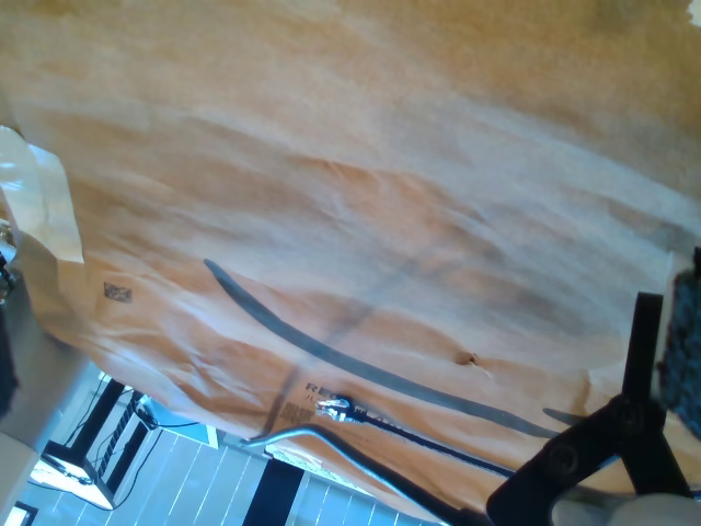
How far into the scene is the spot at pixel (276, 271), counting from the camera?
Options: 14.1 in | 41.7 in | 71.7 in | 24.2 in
14.1 in
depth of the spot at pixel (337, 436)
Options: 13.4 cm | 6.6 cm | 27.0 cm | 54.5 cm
54.5 cm
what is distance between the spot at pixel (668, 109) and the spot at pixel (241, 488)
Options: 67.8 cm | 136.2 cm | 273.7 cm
273.7 cm
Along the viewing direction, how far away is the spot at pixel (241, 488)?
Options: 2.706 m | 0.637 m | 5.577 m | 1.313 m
2.706 m
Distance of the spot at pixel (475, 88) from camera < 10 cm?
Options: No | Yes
No
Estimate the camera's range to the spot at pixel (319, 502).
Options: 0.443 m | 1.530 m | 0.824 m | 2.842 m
2.842 m
